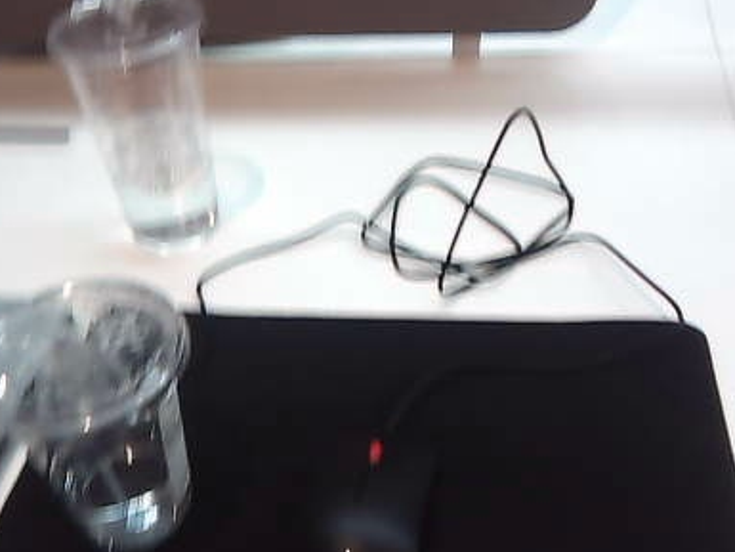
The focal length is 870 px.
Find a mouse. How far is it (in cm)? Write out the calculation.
Pixel: (363, 531)
Opposite edges: (310, 522), (421, 542)
Size in pixels = √((421 − 310)² + (542 − 522)²) = 113 px
Physical size ≈ 5.0 cm
Depth = focal length × physical size ÷ size in pixels = 870 × 5.0 ÷ 113 = 38.5 cm
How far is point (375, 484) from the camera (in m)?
0.40
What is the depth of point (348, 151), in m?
0.66
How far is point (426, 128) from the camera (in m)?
0.68
